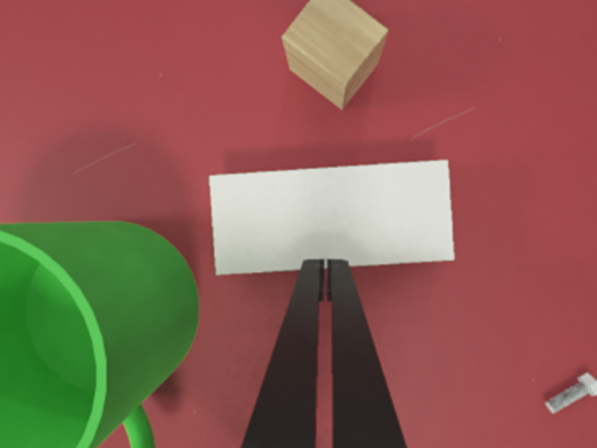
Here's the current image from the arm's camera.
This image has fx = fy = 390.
Q1. Please estimate how far the block at <332, 216> lies ahead of the gripper tips along its pointing axis.
A1. About 2.4 cm

Q2. How far does the TCP still need to travel forward to reach the level of the block at <334, 44>?
A2. About 6.0 cm

Q3. side-to-side offset of the block at <332, 216> from fingertips
A3. 0.3 cm right

Q4. the depth at the bolt?
A4. About 19.7 cm

Q5. To get my fingers lined up with the bolt, which way and how far do I move sideways?
A5. 12.5 cm right

Q6. I need to center on the spot at pixel <146, 75>. Shift left or right?
A6. Left

